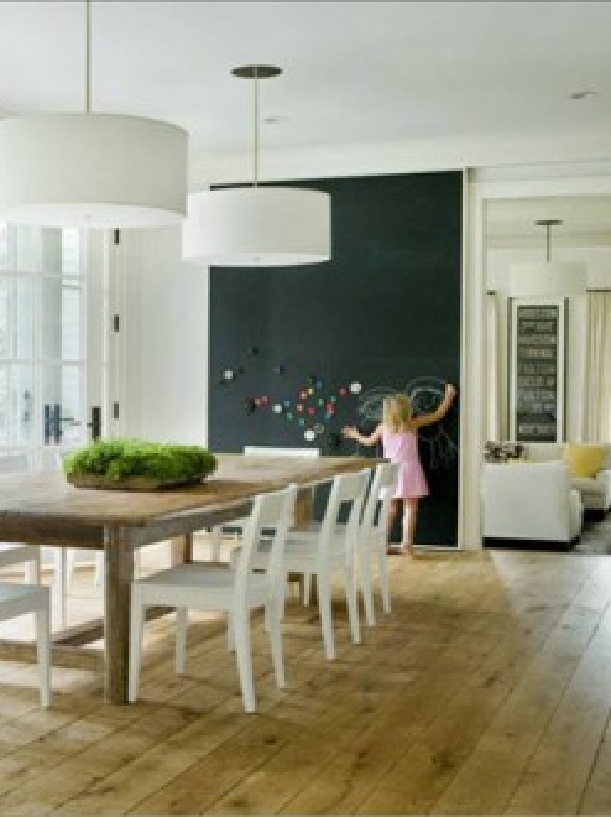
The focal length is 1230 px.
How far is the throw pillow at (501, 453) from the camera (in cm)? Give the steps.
Endpoints: (484, 451), (524, 452)
Actual span ≈ 35.0 cm
Span in pixels = √((524 − 484)² + (452 − 451)²) = 40 px
Depth = focal length × actual span / span in pixels = 1230 × 35.0 / 40 = 1076.2 cm
